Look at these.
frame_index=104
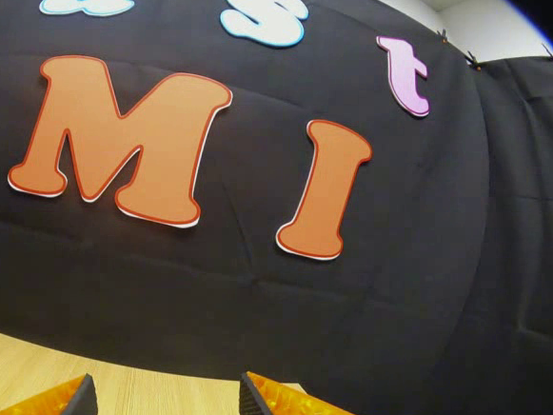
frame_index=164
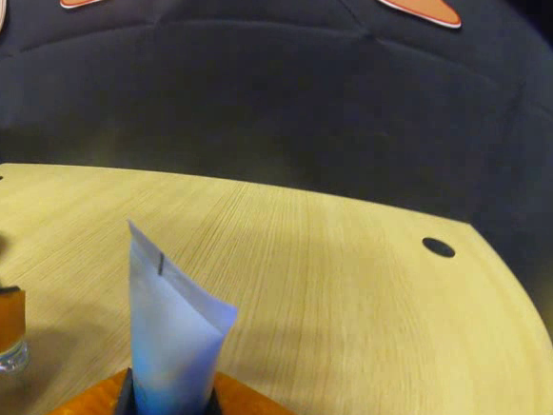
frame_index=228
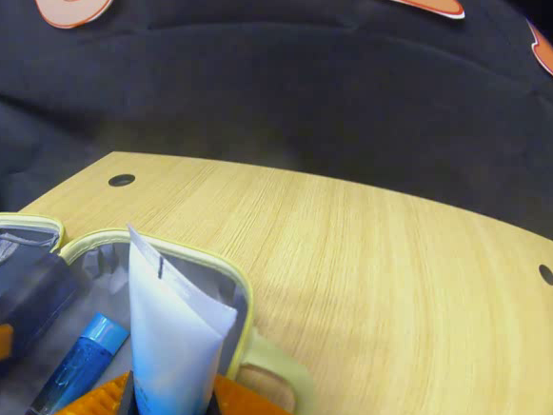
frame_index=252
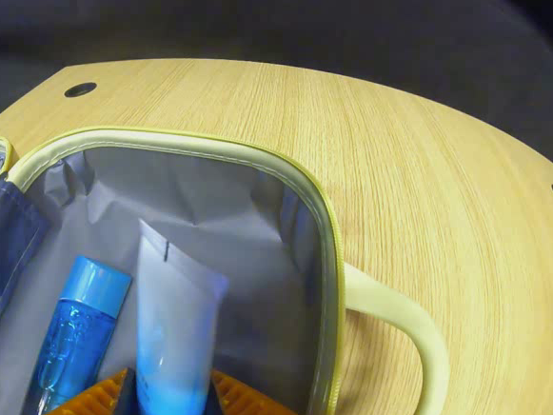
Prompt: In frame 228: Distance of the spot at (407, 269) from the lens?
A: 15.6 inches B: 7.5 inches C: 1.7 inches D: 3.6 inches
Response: A: 15.6 inches

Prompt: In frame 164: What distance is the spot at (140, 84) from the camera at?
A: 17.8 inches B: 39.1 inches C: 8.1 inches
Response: A: 17.8 inches

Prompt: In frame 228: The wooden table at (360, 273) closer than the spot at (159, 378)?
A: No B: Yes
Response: A: No

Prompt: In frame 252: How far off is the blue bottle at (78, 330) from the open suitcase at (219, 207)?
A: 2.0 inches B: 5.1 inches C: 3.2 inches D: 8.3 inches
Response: B: 5.1 inches

